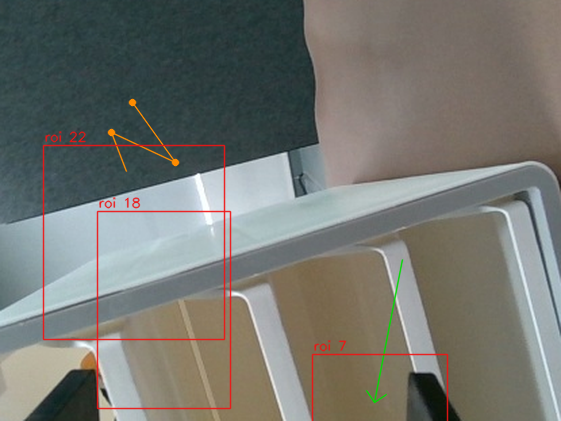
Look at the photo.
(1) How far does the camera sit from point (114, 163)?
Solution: 104.8 inches
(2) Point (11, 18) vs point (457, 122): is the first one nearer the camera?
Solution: No
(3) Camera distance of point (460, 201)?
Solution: 9.5 inches
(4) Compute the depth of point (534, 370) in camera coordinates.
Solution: 10.9 inches
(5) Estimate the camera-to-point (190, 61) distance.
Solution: 102.4 inches
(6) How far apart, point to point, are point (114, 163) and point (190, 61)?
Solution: 25.3 inches
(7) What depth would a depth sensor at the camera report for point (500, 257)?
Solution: 10.7 inches
